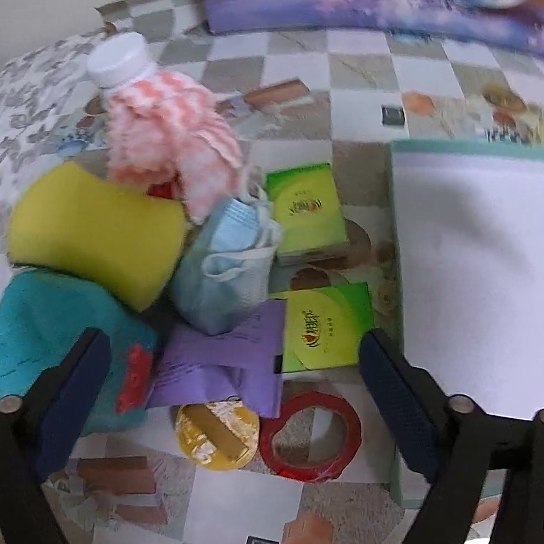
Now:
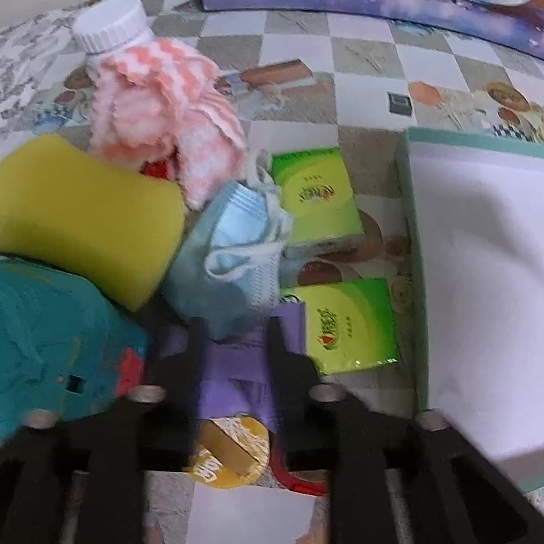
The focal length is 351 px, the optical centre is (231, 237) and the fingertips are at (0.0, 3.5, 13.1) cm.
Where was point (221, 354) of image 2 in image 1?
[210, 344]
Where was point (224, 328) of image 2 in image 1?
[218, 323]
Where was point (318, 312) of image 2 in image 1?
[303, 313]
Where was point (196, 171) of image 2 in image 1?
[197, 191]
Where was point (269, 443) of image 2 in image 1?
[259, 430]
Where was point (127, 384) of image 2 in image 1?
[135, 374]
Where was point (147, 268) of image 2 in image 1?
[153, 275]
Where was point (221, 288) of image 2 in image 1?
[215, 287]
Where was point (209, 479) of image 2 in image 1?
[204, 461]
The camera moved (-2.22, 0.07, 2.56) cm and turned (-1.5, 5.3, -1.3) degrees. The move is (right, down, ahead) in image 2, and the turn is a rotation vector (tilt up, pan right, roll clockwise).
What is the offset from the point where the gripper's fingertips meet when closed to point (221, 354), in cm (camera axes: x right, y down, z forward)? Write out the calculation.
Same point in image 1: (210, 344)
Lens distortion: small
Corrected for the turn = (210, 344) rotated by (1.5, -5.3, 1.3) degrees = (175, 334)
Shift in x = 175 - 221 = -46 px
Pixels from centre = 175 - 231 = -56 px
Depth = (focal length * move right - pixels from centre * move ahead) / shift = (351 * (-2.22) - (-56) * 2.56) / (-46) = (-779.22 - (-143.36)) / (-46) = -635.86 / (-46) = 13.8 cm
Right of the camera ≈ -0.4 cm
Down from the camera ≈ 4.8 cm
From the fingertips = (right, down, depth) - fingertips = (-0.4, 4.8, 13.8) - (0.0, 3.5, 13.1) = (-0.4, 1.3, 0.7) cm
Between the fingers? maybe
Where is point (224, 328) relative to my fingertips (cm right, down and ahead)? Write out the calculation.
Same point in image 1: (218, 323)
Lens distortion: small
Corrected for the turn = (218, 323) rotated by (1.5, -5.3, 1.3) degrees = (184, 313)
Shift in x = 184 - 224 = -40 px
Pixels from centre = 184 - 231 = -47 px
Depth = (focal length * move right - pixels from centre * move ahead) / shift = (351 * (-2.22) - (-47) * 2.56) / (-40) = (-779.22 - (-120.32)) / (-40) = -658.9 / (-40) = 16.5 cm
Right of the camera = (x - centre x) * depth / focal length = (224 - 231) * 16.5 / 351 = -0.3 cm
Down from the camera = (y - centre y) * depth / focal length = (328 - 237) * 16.5 / 351 = 4.3 cm
From the fingertips = (right, down, depth) - fingertips = (-0.3, 4.3, 16.5) - (0.0, 3.5, 13.1) = (-0.3, 0.8, 3.4) cm
Between the fingers? no
